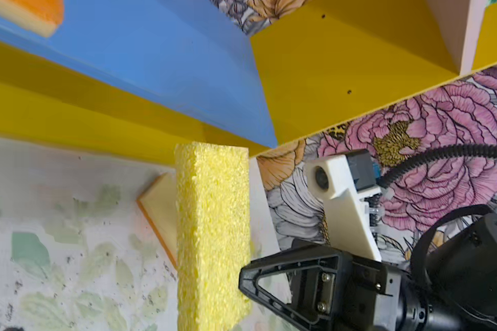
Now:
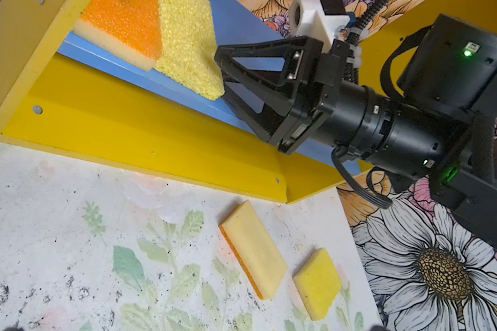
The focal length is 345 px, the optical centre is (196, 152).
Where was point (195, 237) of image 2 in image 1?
[109, 214]
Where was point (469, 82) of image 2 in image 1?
moved
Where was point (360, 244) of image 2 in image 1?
[273, 207]
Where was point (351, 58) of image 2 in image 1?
moved
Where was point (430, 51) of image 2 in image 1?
moved
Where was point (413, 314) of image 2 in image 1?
hidden
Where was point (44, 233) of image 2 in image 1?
out of view
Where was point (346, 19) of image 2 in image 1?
moved
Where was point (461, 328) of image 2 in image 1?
hidden
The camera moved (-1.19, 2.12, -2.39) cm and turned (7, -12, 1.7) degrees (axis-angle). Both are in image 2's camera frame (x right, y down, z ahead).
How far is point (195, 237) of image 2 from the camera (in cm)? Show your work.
Match in image 1: (109, 214)
Lens distortion: small, but non-square pixels can throw off triangulation
Depth by eye ≈ 44.5 cm
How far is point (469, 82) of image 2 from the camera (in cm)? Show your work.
Match in image 1: it moved, so can't triangulate
Depth by eye ≈ 24.7 cm
